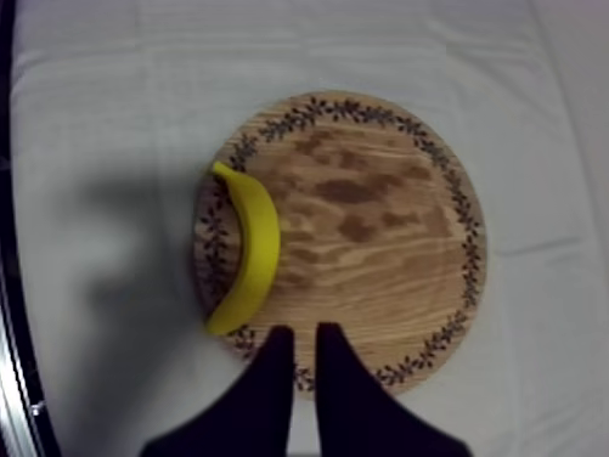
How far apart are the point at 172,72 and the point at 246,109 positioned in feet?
0.27

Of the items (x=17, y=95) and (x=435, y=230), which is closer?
(x=17, y=95)

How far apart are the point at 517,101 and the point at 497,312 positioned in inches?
10.50

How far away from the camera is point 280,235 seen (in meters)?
0.43

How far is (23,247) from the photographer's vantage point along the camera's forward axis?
0.37 m

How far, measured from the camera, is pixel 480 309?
0.49 m

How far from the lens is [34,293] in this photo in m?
0.37

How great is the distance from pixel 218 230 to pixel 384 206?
0.17 metres

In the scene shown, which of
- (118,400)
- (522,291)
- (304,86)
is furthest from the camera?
(522,291)

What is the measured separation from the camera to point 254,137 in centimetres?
43.3

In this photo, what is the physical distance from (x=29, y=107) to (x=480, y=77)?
0.50 meters

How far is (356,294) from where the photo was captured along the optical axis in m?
0.45

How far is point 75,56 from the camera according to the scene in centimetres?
39.9

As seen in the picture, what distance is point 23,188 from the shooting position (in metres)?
0.37

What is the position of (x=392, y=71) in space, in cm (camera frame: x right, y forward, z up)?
(9.5, 49.2, 17.3)

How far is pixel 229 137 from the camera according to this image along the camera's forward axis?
43.2cm

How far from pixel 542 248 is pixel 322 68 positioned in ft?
1.10

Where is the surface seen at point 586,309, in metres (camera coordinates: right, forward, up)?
(0.370, 0.535, -0.107)

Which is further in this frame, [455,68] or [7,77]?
[455,68]

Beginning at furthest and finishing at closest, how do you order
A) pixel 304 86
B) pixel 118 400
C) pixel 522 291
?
pixel 522 291
pixel 304 86
pixel 118 400

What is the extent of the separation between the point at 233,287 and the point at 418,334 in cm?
19.2

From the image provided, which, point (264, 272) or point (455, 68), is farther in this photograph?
point (455, 68)

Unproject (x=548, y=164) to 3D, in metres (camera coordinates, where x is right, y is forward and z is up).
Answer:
(0.311, 0.542, 0.082)
